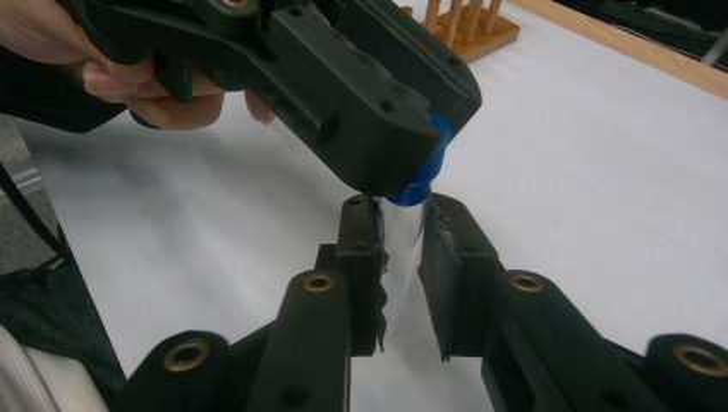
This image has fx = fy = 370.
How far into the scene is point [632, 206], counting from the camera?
262 mm
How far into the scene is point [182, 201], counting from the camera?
253 mm
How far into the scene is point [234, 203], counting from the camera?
253 mm
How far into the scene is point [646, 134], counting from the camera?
309 mm
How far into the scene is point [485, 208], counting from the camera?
257 mm
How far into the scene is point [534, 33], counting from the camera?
405 mm
